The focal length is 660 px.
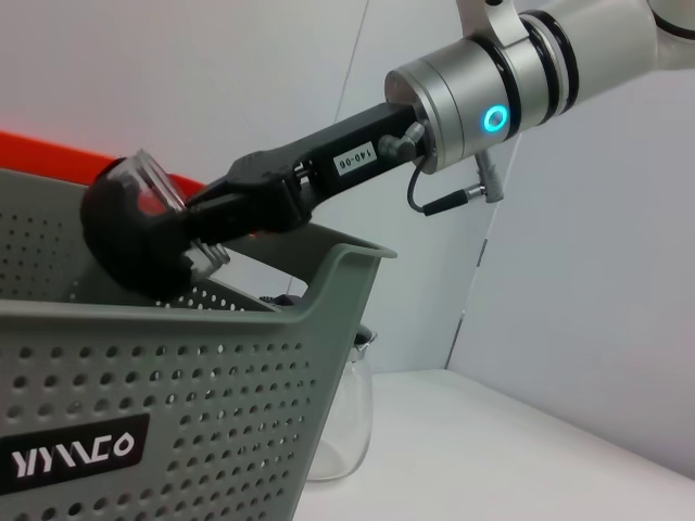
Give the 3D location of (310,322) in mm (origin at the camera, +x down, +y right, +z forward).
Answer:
(28, -15, 321)

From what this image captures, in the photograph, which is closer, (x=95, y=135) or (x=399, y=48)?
(x=95, y=135)

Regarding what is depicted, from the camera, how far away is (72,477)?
9.48 inches

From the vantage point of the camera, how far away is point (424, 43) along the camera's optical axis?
73.5 cm

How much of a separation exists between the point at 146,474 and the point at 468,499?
36.4 cm

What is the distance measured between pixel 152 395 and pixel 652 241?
0.764 metres

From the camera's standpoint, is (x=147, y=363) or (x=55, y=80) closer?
(x=147, y=363)

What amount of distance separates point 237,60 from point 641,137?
56.8 centimetres

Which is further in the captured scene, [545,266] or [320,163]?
[545,266]

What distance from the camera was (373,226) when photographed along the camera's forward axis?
2.507 feet

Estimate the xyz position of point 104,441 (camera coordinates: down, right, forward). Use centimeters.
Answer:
(6.6, -8.7, 24.7)

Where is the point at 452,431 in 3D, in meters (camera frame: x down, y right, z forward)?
(0.183, 0.122, 0.725)

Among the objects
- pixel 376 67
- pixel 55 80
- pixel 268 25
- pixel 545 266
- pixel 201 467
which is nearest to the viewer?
pixel 201 467

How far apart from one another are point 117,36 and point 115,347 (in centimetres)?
31.6

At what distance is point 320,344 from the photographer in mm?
336

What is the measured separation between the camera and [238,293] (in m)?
0.459

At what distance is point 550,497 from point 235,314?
460 millimetres

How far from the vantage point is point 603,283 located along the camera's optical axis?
0.885 m

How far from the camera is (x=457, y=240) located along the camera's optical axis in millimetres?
917

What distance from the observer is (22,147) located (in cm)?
44.0

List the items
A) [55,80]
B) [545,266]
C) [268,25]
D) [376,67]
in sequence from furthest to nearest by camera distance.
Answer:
[545,266] → [376,67] → [268,25] → [55,80]

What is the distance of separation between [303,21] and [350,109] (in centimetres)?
10.8

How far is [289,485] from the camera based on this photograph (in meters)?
0.355
